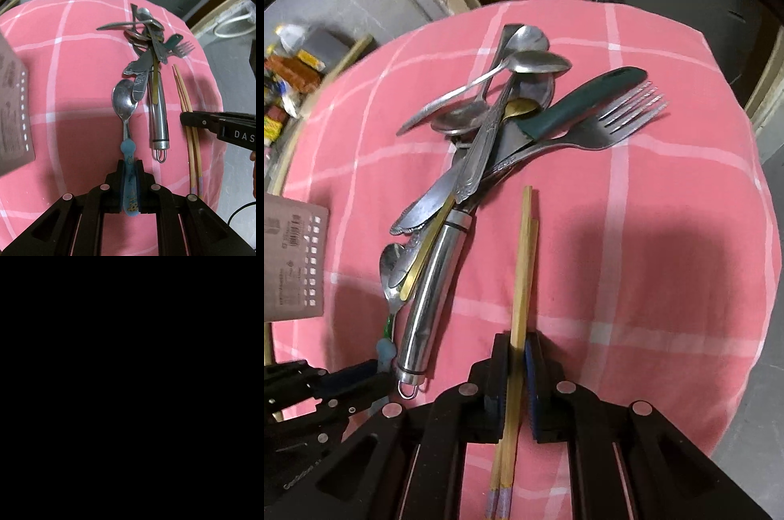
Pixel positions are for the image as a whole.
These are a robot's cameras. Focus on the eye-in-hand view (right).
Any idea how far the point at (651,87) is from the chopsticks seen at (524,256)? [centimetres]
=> 13.2 cm
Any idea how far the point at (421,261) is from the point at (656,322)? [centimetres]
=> 11.8 cm
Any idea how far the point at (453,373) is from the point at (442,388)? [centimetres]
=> 1.4 cm
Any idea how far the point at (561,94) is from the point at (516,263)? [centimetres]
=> 10.5 cm
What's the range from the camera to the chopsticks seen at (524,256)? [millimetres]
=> 110 mm
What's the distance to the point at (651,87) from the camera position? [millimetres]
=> 108 mm
